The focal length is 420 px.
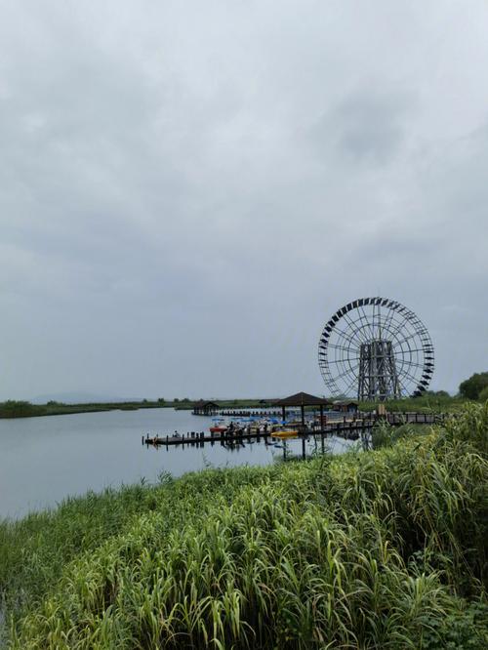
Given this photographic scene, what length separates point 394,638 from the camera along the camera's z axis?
2758mm

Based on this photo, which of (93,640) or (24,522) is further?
(24,522)

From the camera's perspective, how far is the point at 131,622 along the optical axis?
321 cm

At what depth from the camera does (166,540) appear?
183 inches

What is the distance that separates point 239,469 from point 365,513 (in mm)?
7286

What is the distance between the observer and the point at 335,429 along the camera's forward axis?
3384 cm

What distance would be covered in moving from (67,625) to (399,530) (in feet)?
10.5

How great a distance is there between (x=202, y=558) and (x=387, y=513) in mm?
1899

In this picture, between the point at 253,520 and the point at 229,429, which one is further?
the point at 229,429

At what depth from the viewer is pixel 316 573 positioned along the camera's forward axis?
10.7ft

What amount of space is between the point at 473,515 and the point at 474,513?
0.02m

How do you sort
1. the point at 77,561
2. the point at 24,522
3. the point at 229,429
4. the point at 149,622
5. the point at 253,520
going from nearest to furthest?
the point at 149,622 < the point at 253,520 < the point at 77,561 < the point at 24,522 < the point at 229,429

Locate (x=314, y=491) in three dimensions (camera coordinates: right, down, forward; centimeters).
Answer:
(78, 184, 460)

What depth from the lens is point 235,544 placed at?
383 cm

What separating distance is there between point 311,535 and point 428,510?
1256mm

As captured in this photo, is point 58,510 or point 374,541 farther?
point 58,510

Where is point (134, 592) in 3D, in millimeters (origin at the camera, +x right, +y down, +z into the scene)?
(-896, 2187, 3396)

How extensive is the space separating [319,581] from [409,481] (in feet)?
5.29

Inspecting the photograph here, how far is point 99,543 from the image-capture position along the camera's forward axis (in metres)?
6.92

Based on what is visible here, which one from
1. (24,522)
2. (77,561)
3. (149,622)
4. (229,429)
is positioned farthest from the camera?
(229,429)

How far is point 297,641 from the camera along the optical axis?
292 centimetres

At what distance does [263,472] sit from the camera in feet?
29.8

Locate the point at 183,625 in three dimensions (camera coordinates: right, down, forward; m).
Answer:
(-0.47, 2.29, 3.18)
